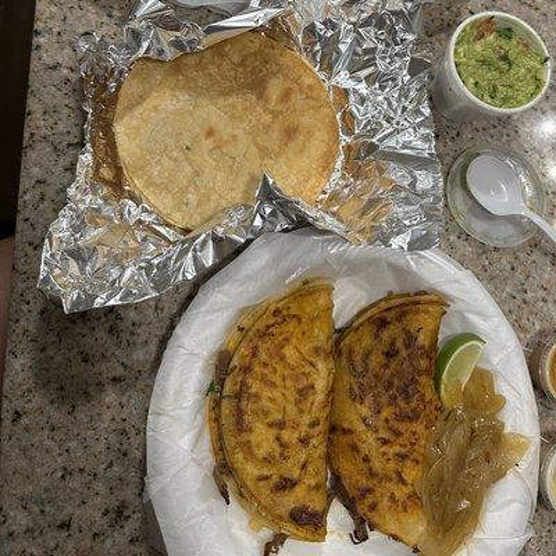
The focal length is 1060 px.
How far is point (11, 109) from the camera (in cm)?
73.0
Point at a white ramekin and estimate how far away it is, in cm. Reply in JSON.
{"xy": [460, 95], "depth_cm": 64.3}
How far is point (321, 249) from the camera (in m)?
0.62
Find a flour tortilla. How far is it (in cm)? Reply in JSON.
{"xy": [225, 129], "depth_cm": 61.8}
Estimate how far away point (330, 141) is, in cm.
62.6
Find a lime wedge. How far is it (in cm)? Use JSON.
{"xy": [456, 362], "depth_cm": 64.3}
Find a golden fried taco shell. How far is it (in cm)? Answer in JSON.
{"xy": [280, 412], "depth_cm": 61.3}
